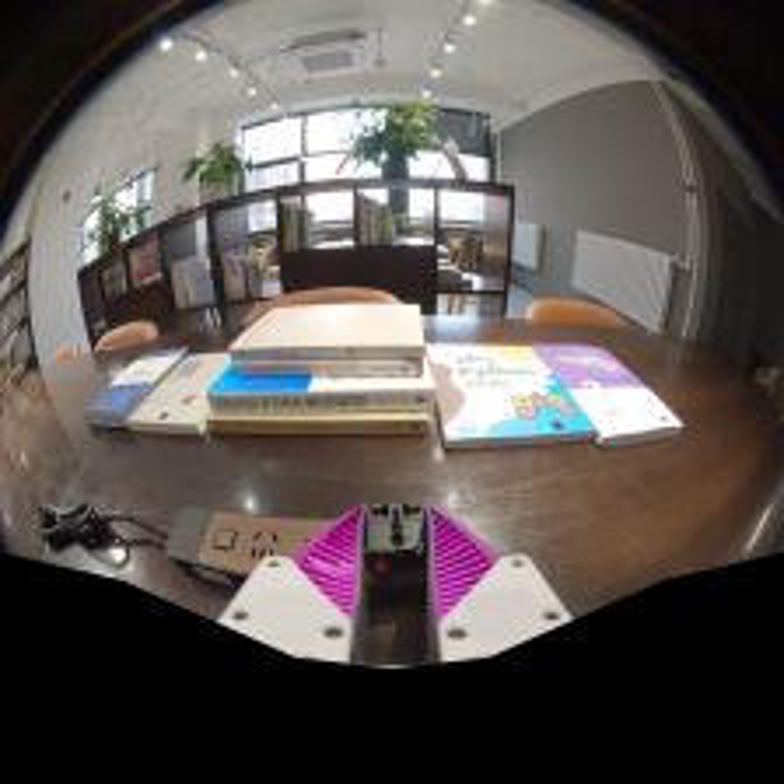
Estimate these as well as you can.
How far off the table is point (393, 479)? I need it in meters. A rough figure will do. 0.00 meters
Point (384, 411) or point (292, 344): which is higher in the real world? point (292, 344)
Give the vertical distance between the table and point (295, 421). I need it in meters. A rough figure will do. 0.02 meters
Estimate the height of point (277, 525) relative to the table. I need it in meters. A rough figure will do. 0.03 meters
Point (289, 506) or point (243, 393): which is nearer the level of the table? point (289, 506)
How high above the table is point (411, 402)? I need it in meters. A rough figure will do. 0.04 meters
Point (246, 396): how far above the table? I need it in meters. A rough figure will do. 0.05 meters
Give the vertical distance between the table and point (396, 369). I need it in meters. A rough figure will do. 0.06 meters
